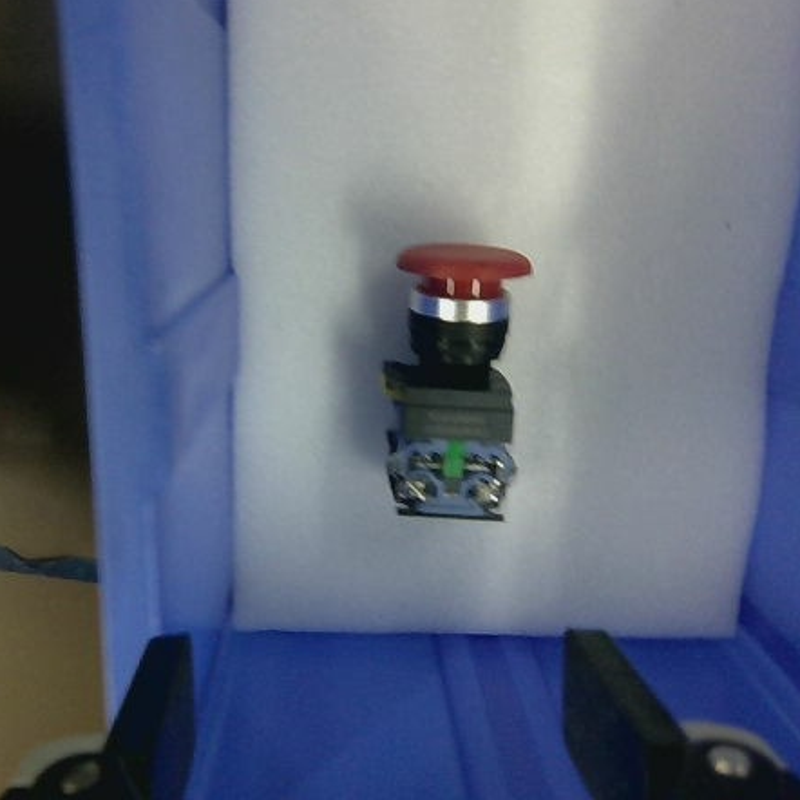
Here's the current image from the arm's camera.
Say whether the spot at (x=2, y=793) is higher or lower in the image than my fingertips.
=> The spot at (x=2, y=793) is lower in the image.
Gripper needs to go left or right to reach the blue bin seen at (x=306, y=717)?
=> Should be left.
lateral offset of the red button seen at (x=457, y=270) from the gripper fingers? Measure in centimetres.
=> Roughly 2.7 cm to the right.
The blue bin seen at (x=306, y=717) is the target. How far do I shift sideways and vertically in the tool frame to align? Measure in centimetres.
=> Move 1.4 cm to the left and 6.0 cm down.
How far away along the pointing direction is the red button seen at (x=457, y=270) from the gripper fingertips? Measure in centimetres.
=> Approx. 8.0 cm.
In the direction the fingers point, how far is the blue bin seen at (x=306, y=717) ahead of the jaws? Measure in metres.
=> 0.090 m or so.
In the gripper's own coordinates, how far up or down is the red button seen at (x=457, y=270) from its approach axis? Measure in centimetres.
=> It's 7.5 cm up in the gripper's frame.
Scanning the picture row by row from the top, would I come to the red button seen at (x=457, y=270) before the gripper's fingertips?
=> Yes.
